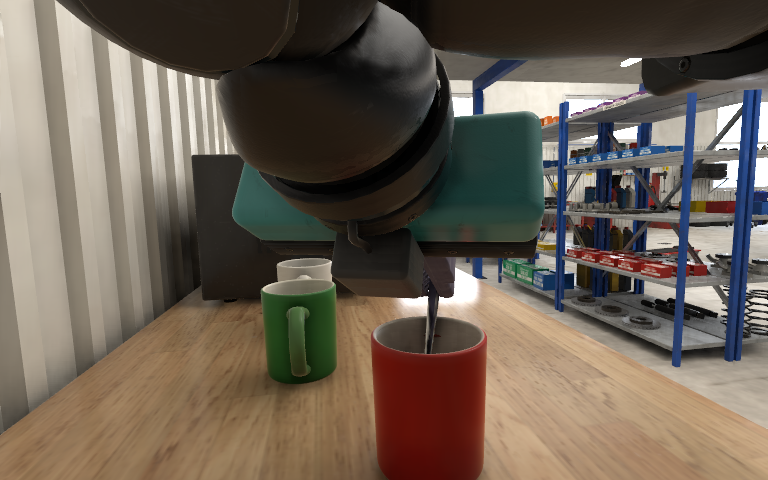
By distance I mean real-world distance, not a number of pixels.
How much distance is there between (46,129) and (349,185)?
1.662ft

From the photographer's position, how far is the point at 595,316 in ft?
10.369

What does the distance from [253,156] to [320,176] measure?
1.7 centimetres

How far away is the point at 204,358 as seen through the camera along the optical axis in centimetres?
48.4

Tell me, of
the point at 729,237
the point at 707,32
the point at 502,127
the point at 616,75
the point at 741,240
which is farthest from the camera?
the point at 729,237

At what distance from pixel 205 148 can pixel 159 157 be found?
11.04 inches

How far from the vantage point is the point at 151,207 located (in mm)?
700

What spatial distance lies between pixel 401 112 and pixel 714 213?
11.530 feet

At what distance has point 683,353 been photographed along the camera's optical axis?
266.1 centimetres

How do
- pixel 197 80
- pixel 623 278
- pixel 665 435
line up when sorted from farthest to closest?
pixel 623 278, pixel 197 80, pixel 665 435

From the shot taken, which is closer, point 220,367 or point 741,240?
point 220,367

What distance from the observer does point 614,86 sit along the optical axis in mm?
11031

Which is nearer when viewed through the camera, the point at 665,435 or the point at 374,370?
the point at 374,370

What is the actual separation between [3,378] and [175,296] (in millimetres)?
455

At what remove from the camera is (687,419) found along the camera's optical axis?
33.1 cm

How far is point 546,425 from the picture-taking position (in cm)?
32.8

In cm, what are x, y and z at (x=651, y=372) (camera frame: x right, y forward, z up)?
(28.1, 41.7, -13.9)

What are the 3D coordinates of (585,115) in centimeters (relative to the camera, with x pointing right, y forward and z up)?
(161.1, 317.7, 99.5)

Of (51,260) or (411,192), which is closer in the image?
(411,192)

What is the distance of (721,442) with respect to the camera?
0.300m

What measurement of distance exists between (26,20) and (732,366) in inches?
133.77

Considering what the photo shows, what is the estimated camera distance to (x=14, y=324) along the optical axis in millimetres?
376

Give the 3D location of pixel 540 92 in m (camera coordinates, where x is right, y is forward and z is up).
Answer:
(4.218, 10.709, 3.975)
